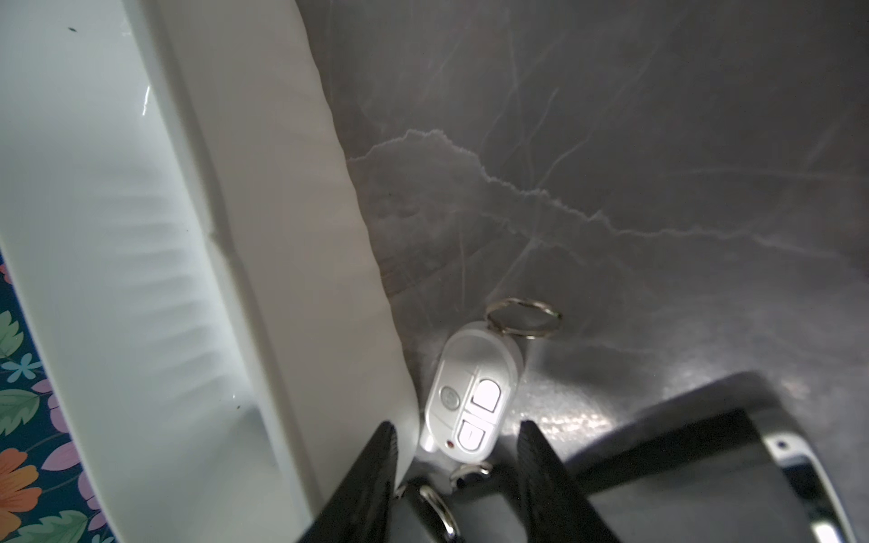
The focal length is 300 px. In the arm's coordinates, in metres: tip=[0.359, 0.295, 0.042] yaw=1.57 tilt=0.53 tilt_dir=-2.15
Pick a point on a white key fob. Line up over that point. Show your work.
White key fob: at (478, 374)
Spot straight below the gripper: (468, 406)
Offset right in the image ≈ 0.003 m
Offset up in the image ≈ 0.012 m
Image right, in the arm's axes = (cos(yaw), sin(yaw)) = (cos(1.57), sin(1.57)) = (0.001, 1.000)
Image up, in the arm's axes = (-sin(yaw), cos(yaw)) = (-1.000, 0.001)
Move = offset right × image right + offset up × image up = 0.003 × (0.001, 1.000) + 0.012 × (-1.000, 0.001) = (-0.012, 0.003) m
New position = tip + move = (0.359, 0.295) + (-0.012, 0.003) = (0.347, 0.298) m
Length of the move = √((-0.012)² + 0.003²) = 0.012 m
Lined up before moving (within 0.02 m)? 0.012 < 0.02, so yes
